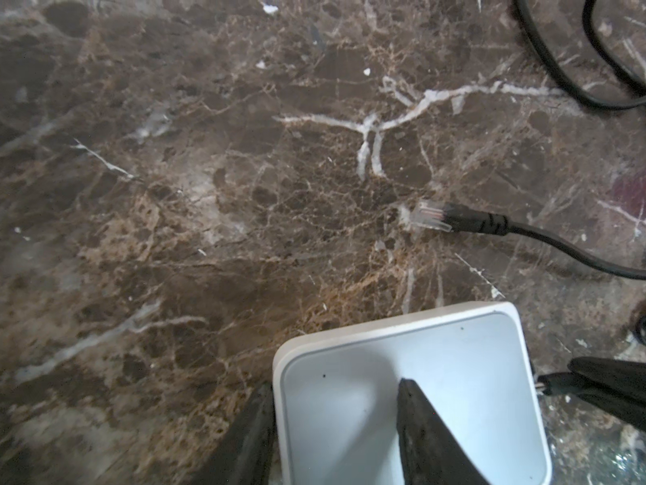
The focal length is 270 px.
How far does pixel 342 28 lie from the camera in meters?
0.145

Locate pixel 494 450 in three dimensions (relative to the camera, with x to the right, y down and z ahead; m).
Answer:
(0.064, 0.072, 0.098)

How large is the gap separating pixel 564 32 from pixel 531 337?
197 millimetres

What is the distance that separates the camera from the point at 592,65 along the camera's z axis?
0.181m

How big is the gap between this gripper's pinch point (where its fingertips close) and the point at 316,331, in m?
0.028

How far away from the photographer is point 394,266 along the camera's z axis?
5.05 inches

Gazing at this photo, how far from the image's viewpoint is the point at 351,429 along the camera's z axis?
0.089 meters

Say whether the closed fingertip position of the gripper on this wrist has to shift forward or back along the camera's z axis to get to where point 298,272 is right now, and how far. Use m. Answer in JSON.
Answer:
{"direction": "forward", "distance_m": 0.026}

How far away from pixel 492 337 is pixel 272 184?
0.363ft

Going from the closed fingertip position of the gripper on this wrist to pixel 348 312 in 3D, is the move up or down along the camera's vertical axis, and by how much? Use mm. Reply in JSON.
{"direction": "up", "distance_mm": 22}

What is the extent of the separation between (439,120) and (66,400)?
198mm

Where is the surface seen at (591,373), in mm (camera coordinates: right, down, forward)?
(114, 52, 110)

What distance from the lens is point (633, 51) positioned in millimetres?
192

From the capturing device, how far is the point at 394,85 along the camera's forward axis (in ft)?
0.478

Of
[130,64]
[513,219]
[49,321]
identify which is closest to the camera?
[49,321]

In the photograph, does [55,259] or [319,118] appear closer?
[55,259]

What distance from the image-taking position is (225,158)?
122 mm

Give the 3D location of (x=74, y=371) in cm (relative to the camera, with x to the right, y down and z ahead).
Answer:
(-8.8, 4.3, 10.0)

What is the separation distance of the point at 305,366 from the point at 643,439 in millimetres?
197

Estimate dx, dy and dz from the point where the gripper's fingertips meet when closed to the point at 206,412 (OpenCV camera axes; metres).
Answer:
(-0.047, 0.009, 0.011)

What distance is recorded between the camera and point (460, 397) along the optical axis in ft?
0.323

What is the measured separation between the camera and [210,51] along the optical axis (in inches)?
5.09

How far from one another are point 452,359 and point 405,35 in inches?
6.33

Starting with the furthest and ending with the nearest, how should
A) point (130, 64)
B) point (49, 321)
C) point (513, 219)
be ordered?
point (513, 219)
point (130, 64)
point (49, 321)

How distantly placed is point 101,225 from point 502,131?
20.5 centimetres

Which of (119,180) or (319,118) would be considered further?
(319,118)
